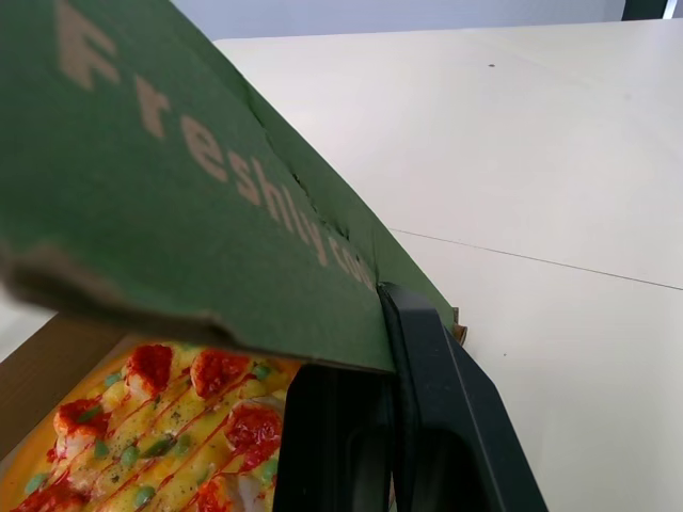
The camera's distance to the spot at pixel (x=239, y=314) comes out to 2.0 in.
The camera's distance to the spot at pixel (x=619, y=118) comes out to 13.3 in.
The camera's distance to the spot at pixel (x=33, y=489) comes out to 8.6 in.
